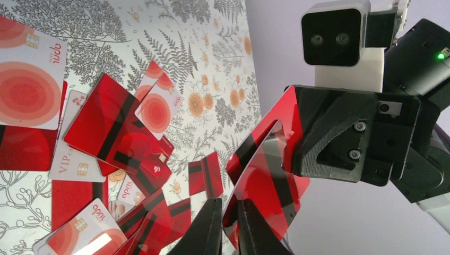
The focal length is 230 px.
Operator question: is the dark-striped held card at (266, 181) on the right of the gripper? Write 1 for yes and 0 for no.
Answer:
1
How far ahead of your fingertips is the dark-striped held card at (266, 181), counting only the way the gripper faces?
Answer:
About 2.1cm, forward only.
